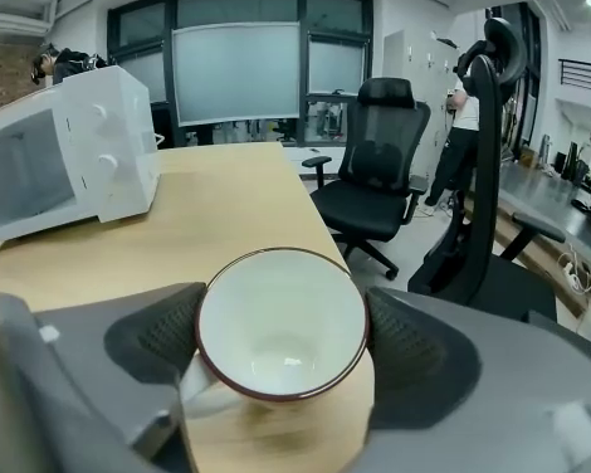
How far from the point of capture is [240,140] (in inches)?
86.51

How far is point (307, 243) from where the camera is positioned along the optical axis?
25.6cm

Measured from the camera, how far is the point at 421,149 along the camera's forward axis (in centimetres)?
187.5

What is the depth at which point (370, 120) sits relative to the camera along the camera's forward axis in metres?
0.982

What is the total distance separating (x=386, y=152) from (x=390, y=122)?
18.1 centimetres

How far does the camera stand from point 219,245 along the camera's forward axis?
24.5 centimetres

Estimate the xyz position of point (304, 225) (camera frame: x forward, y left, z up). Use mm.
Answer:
(289, -14, 16)

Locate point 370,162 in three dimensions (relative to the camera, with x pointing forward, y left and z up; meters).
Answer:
(1.074, -0.472, 0.442)

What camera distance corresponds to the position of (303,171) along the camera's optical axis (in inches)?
81.23

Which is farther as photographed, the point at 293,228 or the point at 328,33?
the point at 328,33

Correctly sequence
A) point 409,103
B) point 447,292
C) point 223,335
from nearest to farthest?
point 223,335 < point 447,292 < point 409,103

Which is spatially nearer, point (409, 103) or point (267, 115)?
point (409, 103)

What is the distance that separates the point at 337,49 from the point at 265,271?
2849mm

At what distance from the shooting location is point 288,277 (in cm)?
9.3

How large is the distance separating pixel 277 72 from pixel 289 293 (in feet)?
8.507

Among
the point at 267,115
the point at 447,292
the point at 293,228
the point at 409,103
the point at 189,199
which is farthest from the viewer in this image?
the point at 267,115

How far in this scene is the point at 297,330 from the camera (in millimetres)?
89

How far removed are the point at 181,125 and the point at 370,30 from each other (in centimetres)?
282.5

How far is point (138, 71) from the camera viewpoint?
1361mm

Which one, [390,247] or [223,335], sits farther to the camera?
[390,247]

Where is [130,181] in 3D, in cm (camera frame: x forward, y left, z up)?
(22.8, 26.0, 7.5)

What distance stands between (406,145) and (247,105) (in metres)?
1.964

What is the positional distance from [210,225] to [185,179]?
0.244 metres
